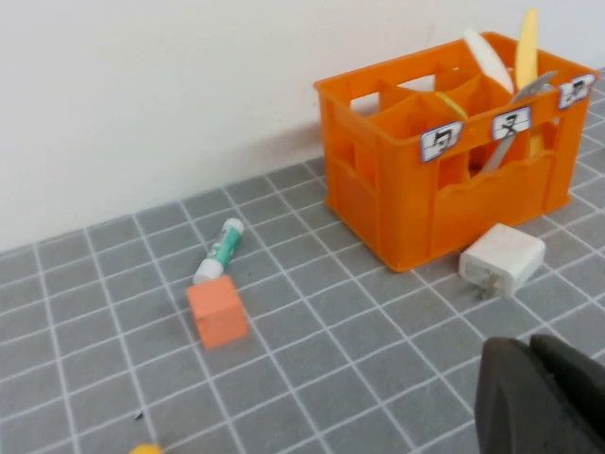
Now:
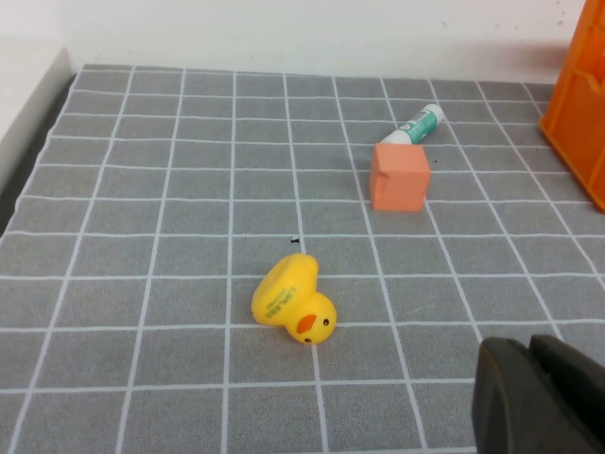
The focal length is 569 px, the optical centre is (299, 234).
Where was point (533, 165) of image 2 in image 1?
[331, 244]
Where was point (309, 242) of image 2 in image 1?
[153, 412]
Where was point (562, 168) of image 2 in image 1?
[355, 239]
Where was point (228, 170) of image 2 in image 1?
[54, 362]
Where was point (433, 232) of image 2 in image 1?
[264, 351]
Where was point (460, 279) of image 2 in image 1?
[298, 392]
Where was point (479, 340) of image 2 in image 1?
[327, 450]
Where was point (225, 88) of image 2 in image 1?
[29, 266]
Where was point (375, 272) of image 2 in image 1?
[222, 418]
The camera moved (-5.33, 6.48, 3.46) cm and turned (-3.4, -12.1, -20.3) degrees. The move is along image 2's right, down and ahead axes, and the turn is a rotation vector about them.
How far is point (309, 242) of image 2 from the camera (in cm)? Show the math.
In image 1: (153, 412)
Lens distortion: small
Corrected for the turn = (153, 412) rotated by (3.4, 12.1, 20.3) degrees = (231, 332)
Shift in y = 332 − 242 = 90 px
Pixels from centre = 332 − 234 = 98 px
Depth = (focal length × move down − pixels from centre × move ahead) ÷ shift = (569 × 6.48 − 98 × 3.46) ÷ 90 = (3687.12 − 339.08) ÷ 90 = 3348.04 ÷ 90 = 37.2 cm
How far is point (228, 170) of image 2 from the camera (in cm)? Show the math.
In image 1: (54, 362)
Lens distortion: small
Corrected for the turn = (54, 362) rotated by (3.4, 12.1, 20.3) degrees = (165, 255)
Shift in y = 255 − 170 = 85 px
Pixels from centre = 255 − 234 = 21 px
Depth = (focal length × move down − pixels from centre × move ahead) ÷ shift = (569 × 6.48 − 21 × 3.46) ÷ 85 = (3687.12 − 72.66) ÷ 85 = 3614.46 ÷ 85 = 42.5 cm
